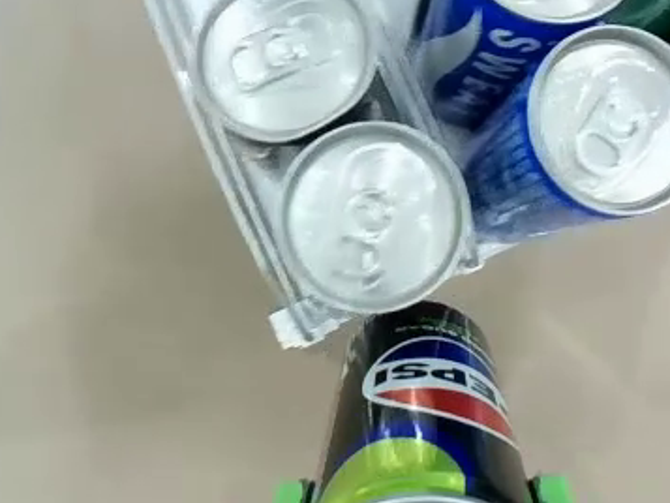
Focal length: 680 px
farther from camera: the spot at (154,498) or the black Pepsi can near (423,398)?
the spot at (154,498)
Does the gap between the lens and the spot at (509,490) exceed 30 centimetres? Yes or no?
no
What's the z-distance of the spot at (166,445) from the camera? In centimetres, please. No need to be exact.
31 centimetres
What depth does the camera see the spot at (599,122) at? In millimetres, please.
166 millimetres
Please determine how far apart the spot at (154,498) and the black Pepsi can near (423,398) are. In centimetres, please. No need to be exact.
22 centimetres
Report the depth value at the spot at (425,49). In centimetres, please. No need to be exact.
25 centimetres
